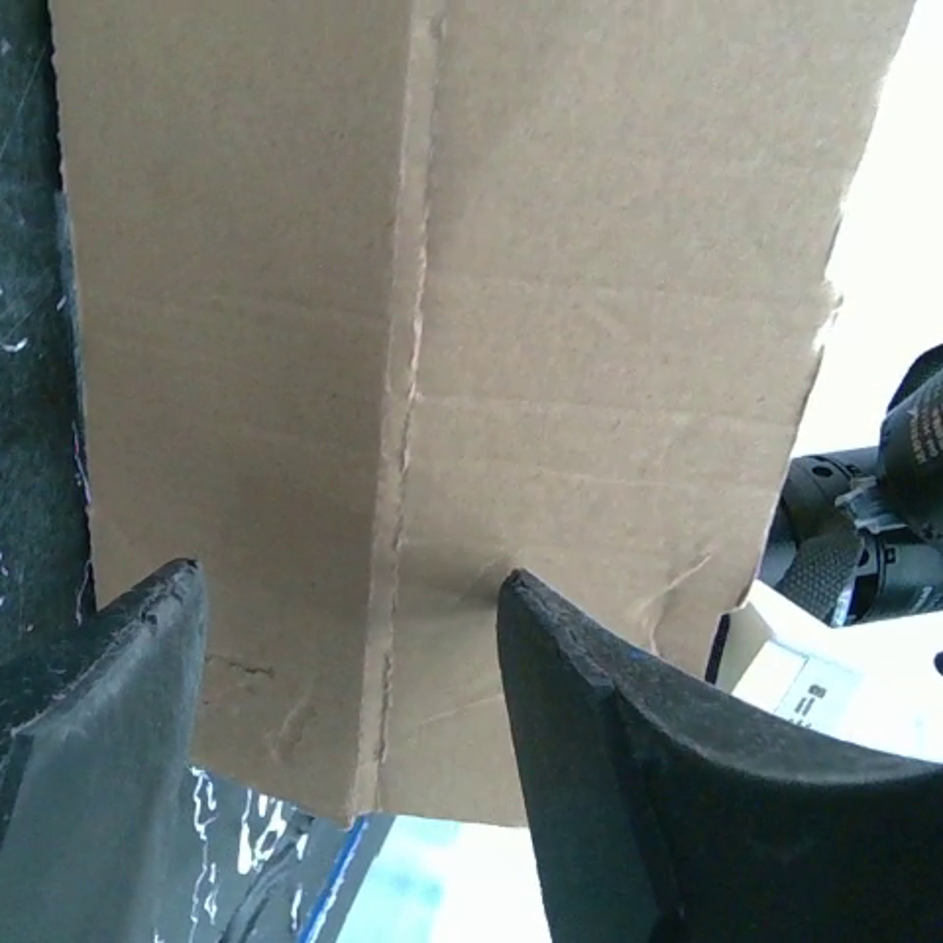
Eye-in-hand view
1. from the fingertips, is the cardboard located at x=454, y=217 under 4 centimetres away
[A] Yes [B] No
[B]
